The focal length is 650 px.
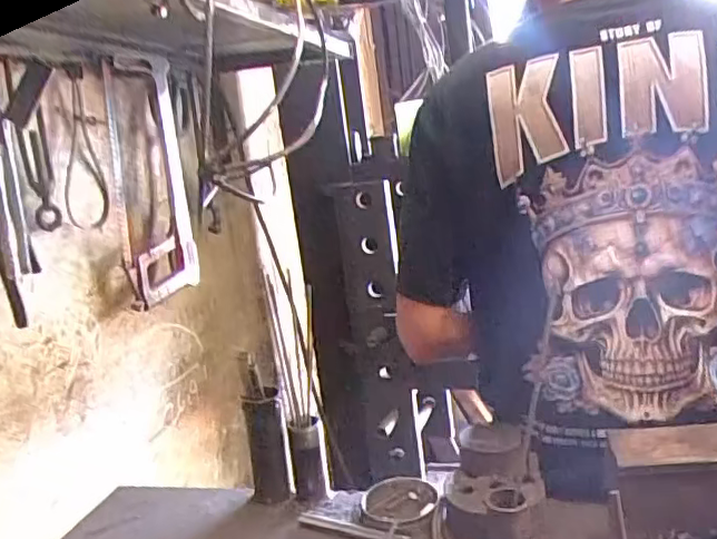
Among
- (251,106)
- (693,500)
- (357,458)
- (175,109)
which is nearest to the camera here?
(693,500)

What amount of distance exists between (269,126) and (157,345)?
25.98 inches

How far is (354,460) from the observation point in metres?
1.36

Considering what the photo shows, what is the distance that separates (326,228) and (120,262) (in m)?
0.47

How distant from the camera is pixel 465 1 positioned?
1.42 meters

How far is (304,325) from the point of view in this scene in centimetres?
138.0

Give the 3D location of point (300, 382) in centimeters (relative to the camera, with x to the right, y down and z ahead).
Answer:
(-12.5, 24.2, 139.8)

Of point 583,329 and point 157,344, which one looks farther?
point 157,344

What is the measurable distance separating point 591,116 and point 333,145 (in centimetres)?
73.6

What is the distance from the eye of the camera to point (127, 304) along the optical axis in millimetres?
967

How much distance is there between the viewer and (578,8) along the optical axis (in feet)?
2.25

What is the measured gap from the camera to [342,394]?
4.515 feet

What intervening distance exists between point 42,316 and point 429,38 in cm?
99.7

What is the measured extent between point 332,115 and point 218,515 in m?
0.80

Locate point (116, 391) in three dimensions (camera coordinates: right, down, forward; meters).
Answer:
(-0.352, 0.177, 0.950)

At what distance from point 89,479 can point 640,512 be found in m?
0.68

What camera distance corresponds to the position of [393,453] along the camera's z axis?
1.36m

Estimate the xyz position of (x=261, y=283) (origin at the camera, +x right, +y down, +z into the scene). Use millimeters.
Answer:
(-203, 29, 1363)

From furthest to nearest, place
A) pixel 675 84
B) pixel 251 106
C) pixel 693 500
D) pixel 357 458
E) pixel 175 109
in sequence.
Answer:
pixel 251 106, pixel 357 458, pixel 175 109, pixel 675 84, pixel 693 500

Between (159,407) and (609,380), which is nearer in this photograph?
(609,380)

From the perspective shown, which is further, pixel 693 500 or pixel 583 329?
pixel 583 329

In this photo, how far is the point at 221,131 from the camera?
124.8 cm

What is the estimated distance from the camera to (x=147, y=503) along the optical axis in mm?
809
